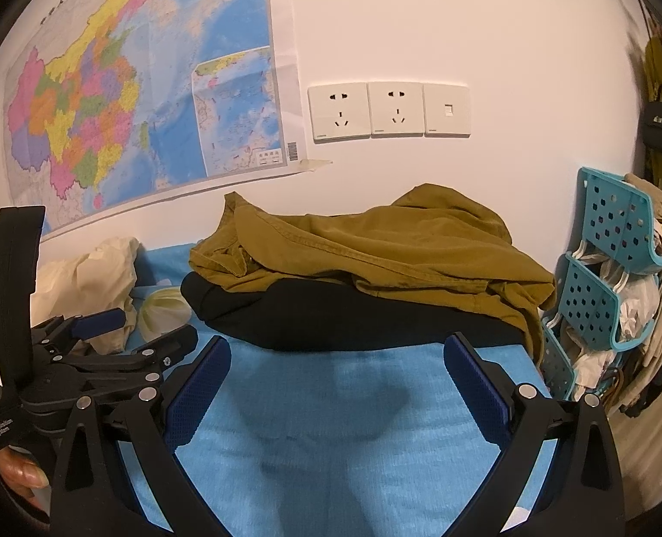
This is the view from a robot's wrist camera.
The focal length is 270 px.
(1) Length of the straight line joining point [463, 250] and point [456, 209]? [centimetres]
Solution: 15 cm.
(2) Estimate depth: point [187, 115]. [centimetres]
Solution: 30 cm.
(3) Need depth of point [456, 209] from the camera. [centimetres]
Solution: 37 cm.
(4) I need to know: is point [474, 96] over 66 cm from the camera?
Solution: No.
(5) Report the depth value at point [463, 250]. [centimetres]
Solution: 24 cm.
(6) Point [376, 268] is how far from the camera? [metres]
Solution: 0.23 m.
